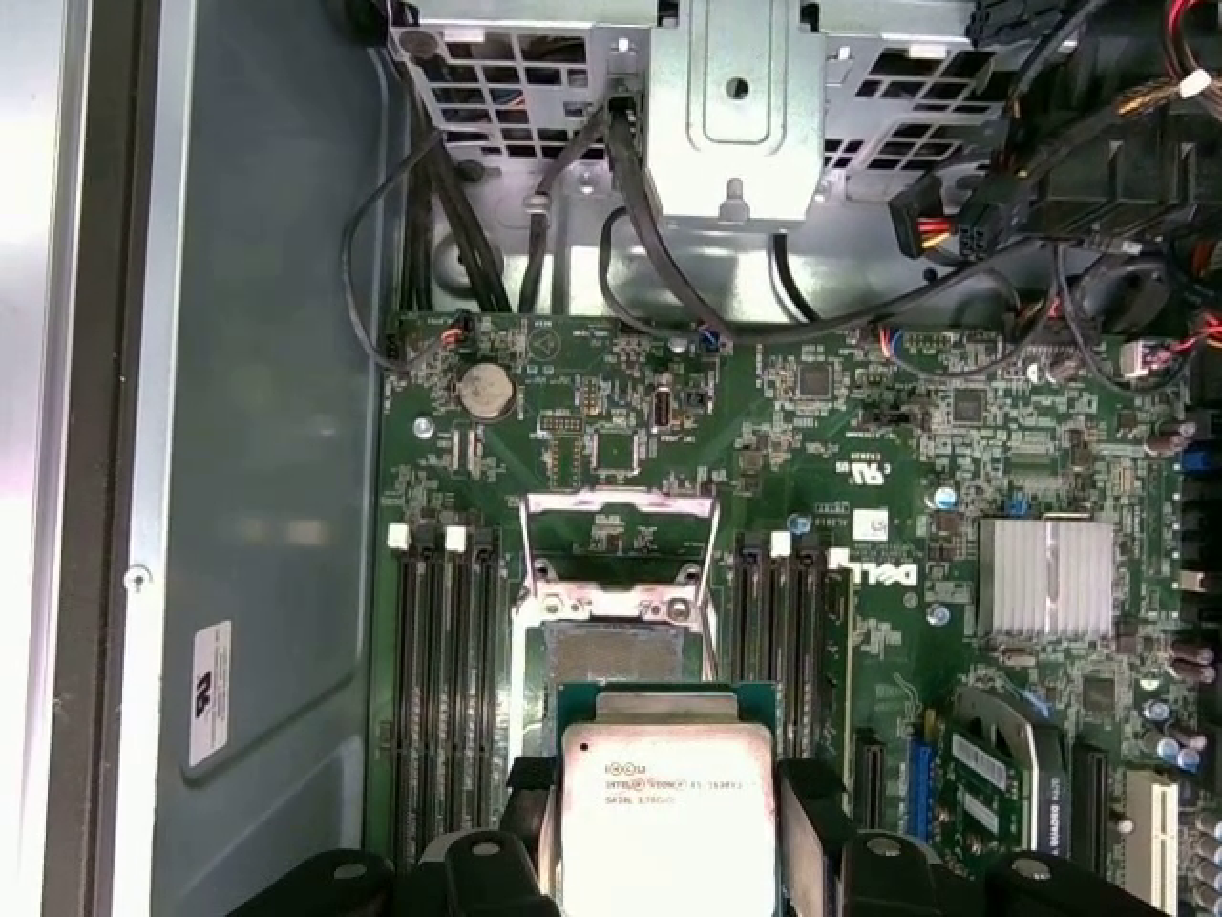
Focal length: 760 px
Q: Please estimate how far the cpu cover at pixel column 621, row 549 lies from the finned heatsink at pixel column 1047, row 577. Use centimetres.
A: Somewhere around 15.4 centimetres.
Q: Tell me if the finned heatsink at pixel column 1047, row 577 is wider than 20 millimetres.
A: Yes.
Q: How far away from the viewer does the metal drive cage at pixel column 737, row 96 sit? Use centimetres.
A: 20.6 centimetres from the camera.
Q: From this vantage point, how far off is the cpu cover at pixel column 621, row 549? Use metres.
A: 0.283 metres or so.
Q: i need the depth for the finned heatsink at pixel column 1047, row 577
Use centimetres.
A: The finned heatsink at pixel column 1047, row 577 sits about 26.9 centimetres away.
